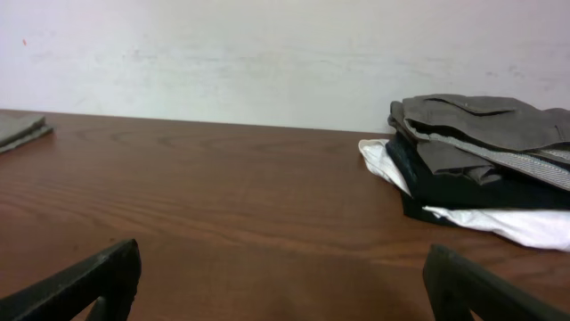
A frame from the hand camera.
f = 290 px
(1) On which side should I place a label so it sits over the black garment at (450, 191), right or left?
Options: right | left
Solution: right
(2) Does the black garment at (450, 191) come before or after the image centre in a right-to-left scan?
Options: before | after
Solution: before
